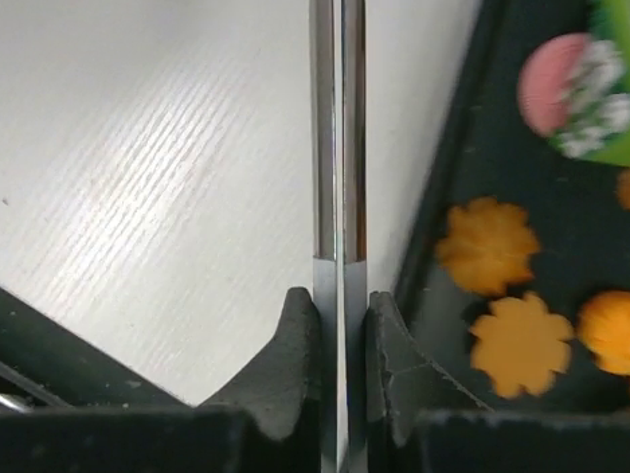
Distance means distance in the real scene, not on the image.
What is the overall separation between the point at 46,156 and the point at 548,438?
0.26m

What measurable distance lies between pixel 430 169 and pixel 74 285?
0.16 metres

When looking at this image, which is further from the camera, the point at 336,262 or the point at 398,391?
the point at 336,262

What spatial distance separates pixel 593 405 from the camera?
260 mm

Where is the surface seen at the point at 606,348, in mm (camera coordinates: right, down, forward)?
(126, 48, 242)

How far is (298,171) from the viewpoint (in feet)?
0.81

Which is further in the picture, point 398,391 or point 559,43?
point 559,43

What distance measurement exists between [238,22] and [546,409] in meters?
0.22

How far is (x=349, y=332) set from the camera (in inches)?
4.44

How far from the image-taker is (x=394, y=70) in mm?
242

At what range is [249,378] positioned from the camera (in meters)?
0.09

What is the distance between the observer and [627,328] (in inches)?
9.38

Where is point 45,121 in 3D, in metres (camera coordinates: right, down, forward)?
(-0.111, -0.048, 0.248)

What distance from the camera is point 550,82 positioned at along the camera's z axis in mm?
234

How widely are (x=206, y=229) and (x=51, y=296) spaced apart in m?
0.07

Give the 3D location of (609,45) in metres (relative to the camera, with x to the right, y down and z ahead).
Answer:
(0.111, -0.073, 0.212)

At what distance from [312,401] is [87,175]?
0.20 meters

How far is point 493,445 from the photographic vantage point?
0.107ft

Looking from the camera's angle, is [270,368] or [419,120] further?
[419,120]

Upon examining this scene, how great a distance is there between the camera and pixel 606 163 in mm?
228

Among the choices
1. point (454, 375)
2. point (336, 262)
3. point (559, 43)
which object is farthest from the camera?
point (454, 375)

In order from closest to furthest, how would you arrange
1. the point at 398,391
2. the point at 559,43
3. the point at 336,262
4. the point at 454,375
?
the point at 398,391 → the point at 336,262 → the point at 559,43 → the point at 454,375

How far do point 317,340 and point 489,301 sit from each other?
0.543ft
